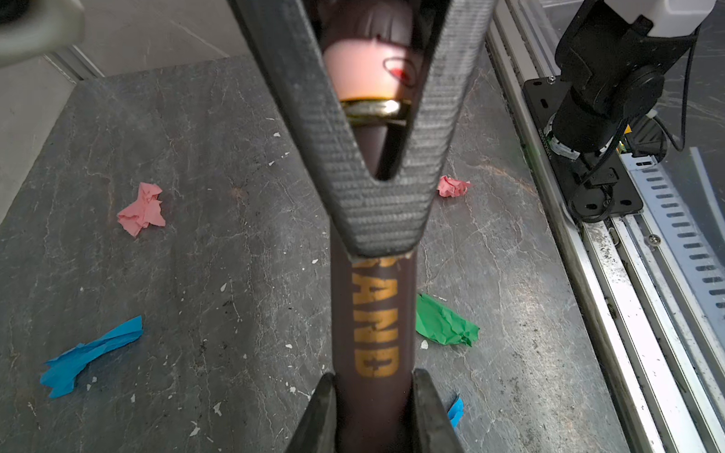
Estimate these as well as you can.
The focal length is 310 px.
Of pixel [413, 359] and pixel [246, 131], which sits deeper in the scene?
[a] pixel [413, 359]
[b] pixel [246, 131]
[b] pixel [246, 131]
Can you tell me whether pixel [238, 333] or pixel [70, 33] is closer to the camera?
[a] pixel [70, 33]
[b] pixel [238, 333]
[a] pixel [70, 33]
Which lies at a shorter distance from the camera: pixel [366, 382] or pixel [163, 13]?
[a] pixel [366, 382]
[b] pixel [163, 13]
[a] pixel [366, 382]
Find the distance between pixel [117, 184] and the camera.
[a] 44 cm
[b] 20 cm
[a] 44 cm
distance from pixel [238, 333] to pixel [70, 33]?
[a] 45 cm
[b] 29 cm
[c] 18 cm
[b] 29 cm
